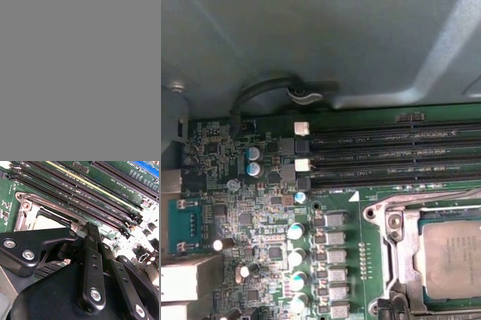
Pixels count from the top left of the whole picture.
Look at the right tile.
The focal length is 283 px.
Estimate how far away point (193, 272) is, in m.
0.14
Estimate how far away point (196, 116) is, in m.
0.17
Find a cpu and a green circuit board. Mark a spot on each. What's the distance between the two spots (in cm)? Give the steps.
Cpu: at (457, 259), depth: about 15.8 cm
Green circuit board: at (265, 236), depth: about 16.8 cm
Offset in the image plane: about 11.1 cm
Depth offset = 16.8 - 15.8 = 1.0 cm
Total distance = sqrt(offset in the image plane^2 + depth offset^2) = sqrt(11.1^2 + 1.0^2) = 11.1 cm
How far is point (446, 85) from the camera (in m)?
0.15
